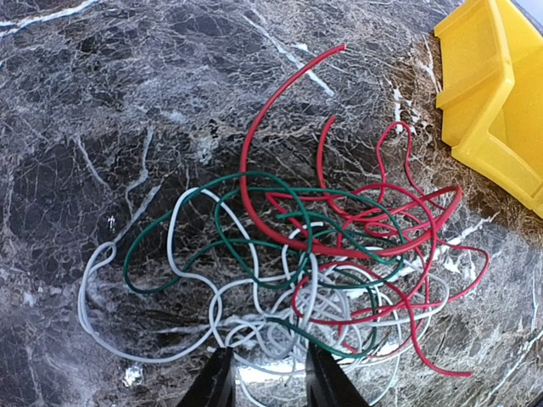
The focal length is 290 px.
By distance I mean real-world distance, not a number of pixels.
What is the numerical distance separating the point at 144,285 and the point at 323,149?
0.126 metres

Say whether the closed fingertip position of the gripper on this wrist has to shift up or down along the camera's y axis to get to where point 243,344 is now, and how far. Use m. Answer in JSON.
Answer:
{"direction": "down", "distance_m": 0.020}

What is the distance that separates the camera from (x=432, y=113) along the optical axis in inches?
7.80

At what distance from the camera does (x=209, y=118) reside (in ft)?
0.513

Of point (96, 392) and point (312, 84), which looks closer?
point (96, 392)

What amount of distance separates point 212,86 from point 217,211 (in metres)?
0.076

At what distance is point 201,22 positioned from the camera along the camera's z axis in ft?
0.544

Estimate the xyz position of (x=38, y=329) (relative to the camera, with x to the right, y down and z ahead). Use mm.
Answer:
(-124, 69, 116)

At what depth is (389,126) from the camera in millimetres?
184

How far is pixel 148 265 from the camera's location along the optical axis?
13.7 cm

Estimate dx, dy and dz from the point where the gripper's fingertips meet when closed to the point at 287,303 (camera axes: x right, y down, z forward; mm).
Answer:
(10, -1, 57)

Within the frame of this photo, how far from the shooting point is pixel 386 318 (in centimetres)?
16.1

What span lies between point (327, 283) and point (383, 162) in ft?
0.286

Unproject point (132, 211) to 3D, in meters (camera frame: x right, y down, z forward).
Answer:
(-0.068, 0.004, 0.140)

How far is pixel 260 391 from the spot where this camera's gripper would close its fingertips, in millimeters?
67

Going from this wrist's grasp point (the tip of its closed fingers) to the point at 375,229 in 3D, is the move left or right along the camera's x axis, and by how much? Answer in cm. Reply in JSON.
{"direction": "right", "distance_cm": 6.5}

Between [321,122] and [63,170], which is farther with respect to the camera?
[321,122]

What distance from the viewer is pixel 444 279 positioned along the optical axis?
176mm

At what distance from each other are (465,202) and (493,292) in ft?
0.282

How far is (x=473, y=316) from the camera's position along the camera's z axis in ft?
0.590

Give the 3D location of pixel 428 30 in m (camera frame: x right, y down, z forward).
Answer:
(0.161, -0.171, 0.220)

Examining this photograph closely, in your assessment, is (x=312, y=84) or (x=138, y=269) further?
(x=312, y=84)

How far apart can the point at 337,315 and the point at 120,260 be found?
4.78 inches

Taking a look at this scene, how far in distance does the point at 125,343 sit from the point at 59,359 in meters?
0.044

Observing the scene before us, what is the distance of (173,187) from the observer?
0.481ft
